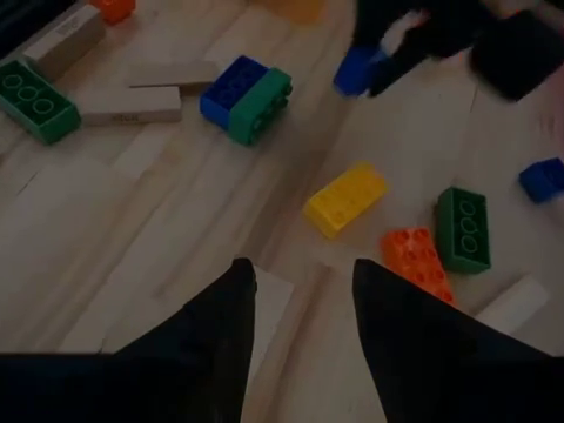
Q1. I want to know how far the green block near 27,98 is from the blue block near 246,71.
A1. 168 millimeters

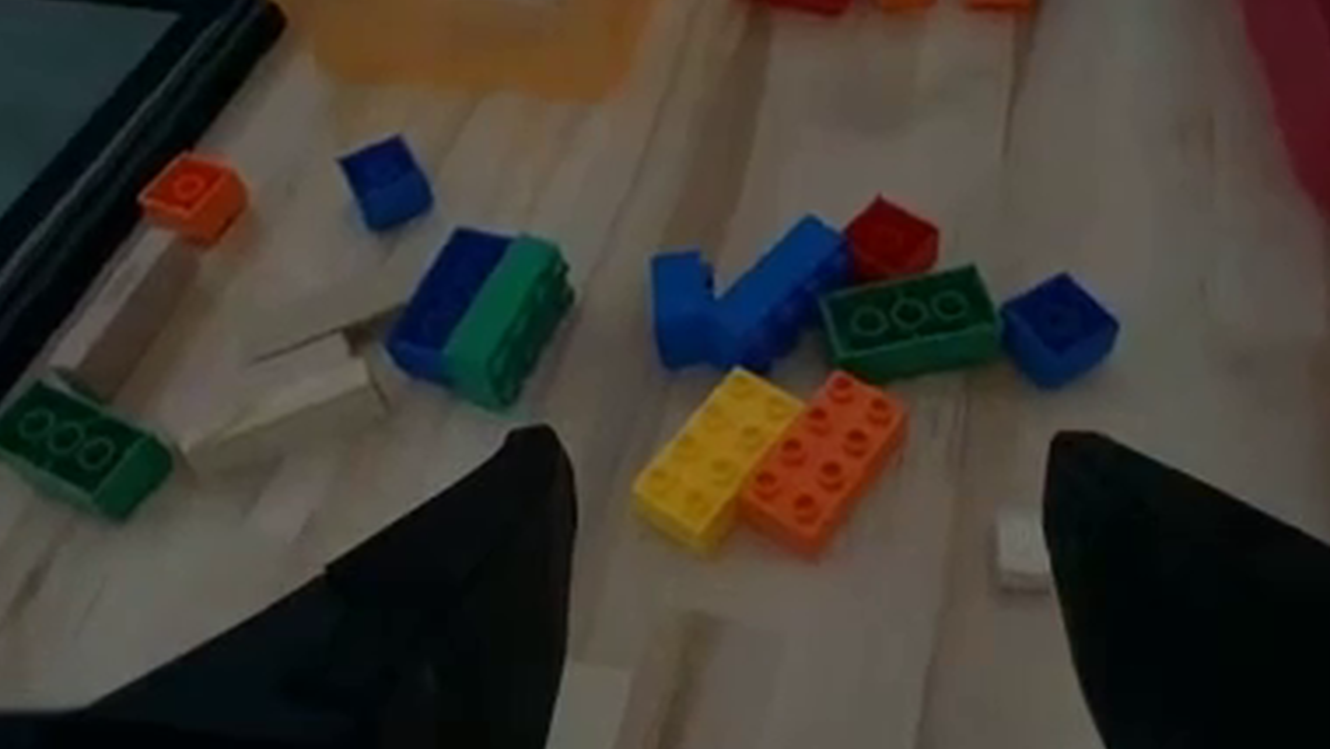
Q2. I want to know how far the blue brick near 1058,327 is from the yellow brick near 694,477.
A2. 149 millimeters

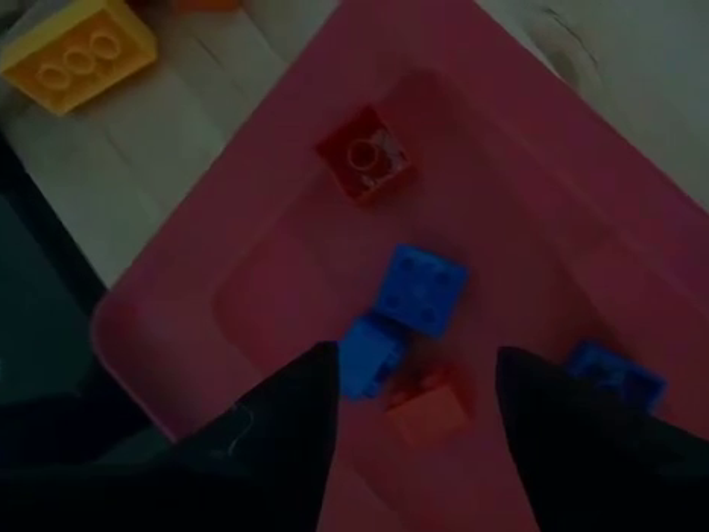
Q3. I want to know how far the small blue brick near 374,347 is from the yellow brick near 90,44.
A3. 191 millimeters

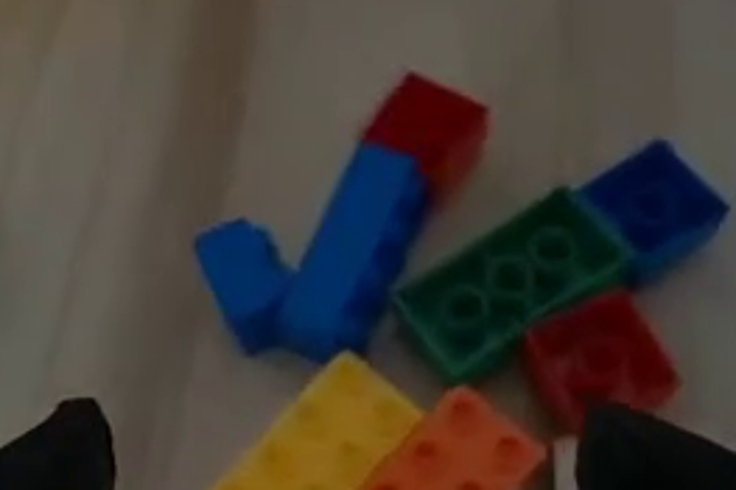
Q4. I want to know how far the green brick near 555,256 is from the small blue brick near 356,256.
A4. 60 millimeters

